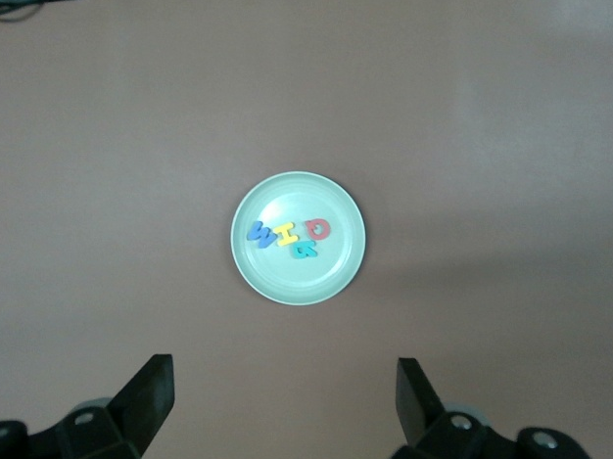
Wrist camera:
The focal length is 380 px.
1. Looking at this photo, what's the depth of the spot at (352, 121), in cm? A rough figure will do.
Around 58 cm.
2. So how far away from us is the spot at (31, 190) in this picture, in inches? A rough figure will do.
Around 23 in.
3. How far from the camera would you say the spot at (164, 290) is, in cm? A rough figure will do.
Around 60 cm.
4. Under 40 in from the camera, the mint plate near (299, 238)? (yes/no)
Yes.
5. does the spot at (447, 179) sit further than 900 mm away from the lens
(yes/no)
No.
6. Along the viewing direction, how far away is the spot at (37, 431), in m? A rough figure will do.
Around 0.61 m.
